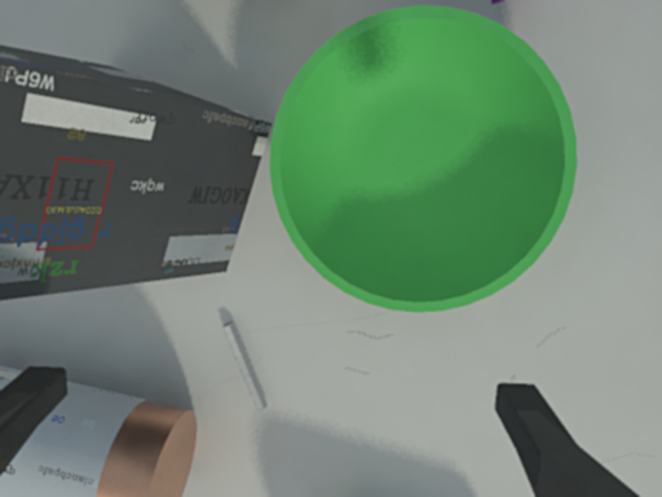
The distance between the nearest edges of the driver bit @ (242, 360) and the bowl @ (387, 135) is 4.5 centimeters.
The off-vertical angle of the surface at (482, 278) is 25°.
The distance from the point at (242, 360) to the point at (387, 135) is 8.7 centimeters.
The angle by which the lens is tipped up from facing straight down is 14°.
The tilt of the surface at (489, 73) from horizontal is 51°.
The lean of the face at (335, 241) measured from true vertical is 35°.
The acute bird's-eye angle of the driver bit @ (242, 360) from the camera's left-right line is 69°.
